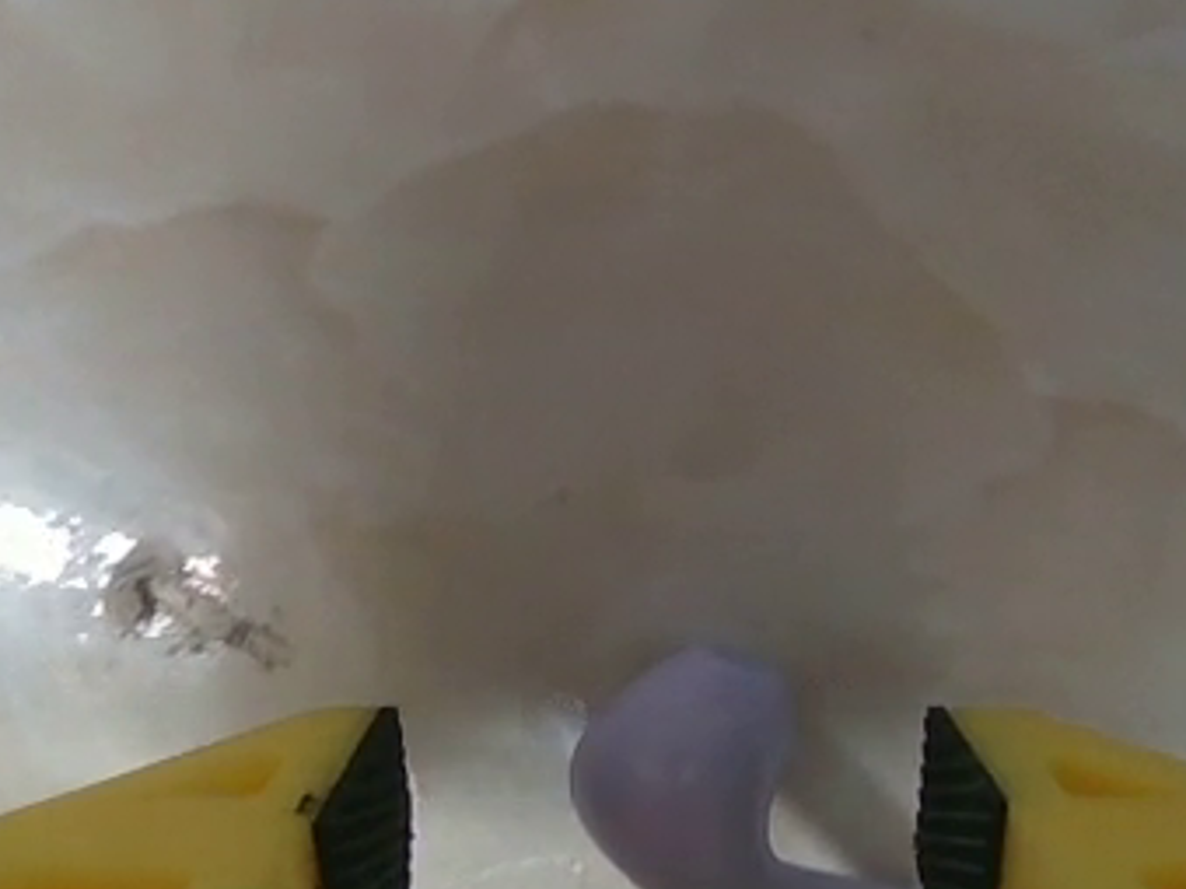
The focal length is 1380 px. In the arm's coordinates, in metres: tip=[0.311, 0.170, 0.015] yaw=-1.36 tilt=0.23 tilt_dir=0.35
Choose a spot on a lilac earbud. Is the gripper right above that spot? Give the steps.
Lilac earbud: at (676, 764)
Spot straight below the gripper: (668, 769)
Offset right in the image ~ 0.000 m
Offset up in the image ~ 0.000 m
Image right, in the arm's axes = (cos(yaw), sin(yaw)) = (cos(-1.36), sin(-1.36)) = (0.209, -0.978)
Image up, in the arm's axes = (-sin(yaw), cos(yaw)) = (0.978, 0.209)
Move = offset right * image right + offset up * image up = 0.000 * (0.209, -0.978) + 0.000 * (0.978, 0.209) = (0.000, 0.000) m
Target = tip + move = (0.311, 0.170) + (0.000, 0.000) = (0.311, 0.170) m
Length of the move = sqrt(0.000**2 + 0.000**2) = 0.000 m
Lined up (within 0.02 m)? 0.000 < 0.02, so yes
